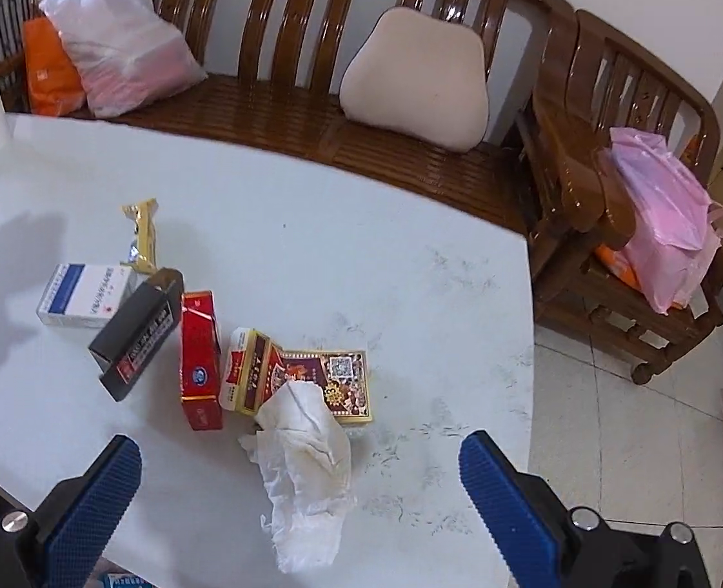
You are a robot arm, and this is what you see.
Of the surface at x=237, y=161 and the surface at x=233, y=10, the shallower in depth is the surface at x=237, y=161.
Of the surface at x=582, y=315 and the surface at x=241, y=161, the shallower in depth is the surface at x=241, y=161.
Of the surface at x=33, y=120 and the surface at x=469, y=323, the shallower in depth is the surface at x=469, y=323.
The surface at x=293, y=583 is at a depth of 0.21 m.
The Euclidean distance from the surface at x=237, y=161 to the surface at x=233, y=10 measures 1.03 m.
